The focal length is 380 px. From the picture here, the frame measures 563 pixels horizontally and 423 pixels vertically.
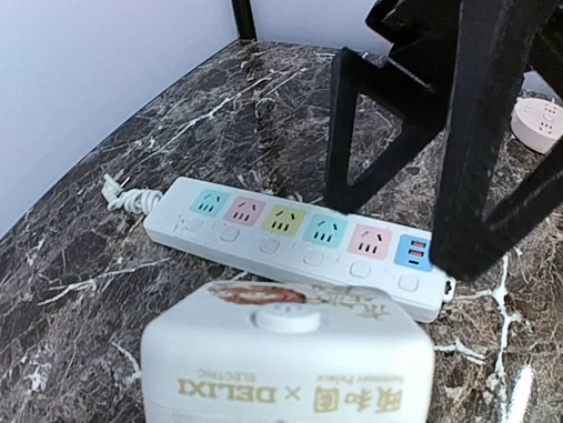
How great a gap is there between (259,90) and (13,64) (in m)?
0.384

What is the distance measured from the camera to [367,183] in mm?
181

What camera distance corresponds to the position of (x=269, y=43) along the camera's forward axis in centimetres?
73.1

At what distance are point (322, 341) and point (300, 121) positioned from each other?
482 millimetres

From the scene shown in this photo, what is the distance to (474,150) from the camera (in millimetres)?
76

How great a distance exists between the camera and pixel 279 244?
340 mm

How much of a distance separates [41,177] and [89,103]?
0.465 ft

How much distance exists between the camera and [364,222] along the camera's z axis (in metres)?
0.343

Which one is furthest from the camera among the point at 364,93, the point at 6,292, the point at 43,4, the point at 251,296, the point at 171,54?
the point at 171,54

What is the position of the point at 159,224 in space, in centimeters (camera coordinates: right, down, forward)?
(-12.5, 1.3, 37.8)

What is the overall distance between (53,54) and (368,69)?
0.511 metres

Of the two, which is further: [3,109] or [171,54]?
[171,54]

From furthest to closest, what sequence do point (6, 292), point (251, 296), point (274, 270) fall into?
1. point (6, 292)
2. point (274, 270)
3. point (251, 296)

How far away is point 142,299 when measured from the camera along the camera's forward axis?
354 millimetres

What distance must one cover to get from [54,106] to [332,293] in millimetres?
572

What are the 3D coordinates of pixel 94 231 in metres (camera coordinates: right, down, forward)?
(-0.228, 0.023, 0.428)

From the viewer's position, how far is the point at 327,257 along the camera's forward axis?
0.324 metres

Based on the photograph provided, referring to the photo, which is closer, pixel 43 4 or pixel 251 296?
pixel 251 296

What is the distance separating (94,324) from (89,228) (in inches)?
5.67

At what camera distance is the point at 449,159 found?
0.081m

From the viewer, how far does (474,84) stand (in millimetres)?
73

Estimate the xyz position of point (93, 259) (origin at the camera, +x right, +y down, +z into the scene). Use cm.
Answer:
(-21.5, 5.3, 39.9)

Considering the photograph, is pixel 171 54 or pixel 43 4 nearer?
pixel 43 4
